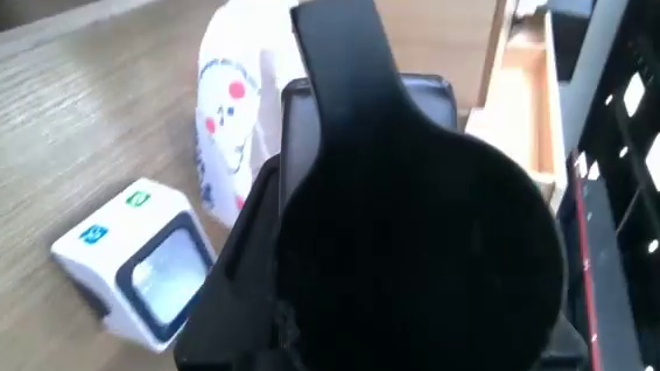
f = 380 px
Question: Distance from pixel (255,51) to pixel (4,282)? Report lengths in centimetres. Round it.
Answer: Approximately 24 cm.

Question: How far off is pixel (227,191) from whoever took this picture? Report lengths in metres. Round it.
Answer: The depth is 0.39 m.

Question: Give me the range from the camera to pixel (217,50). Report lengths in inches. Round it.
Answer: Its depth is about 12 in.

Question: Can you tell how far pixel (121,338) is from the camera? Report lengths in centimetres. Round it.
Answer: Somewhere near 34 cm.

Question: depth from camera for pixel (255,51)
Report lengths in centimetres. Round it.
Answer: The camera is 30 cm from pixel (255,51).

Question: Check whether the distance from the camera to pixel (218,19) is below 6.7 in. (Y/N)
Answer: N.

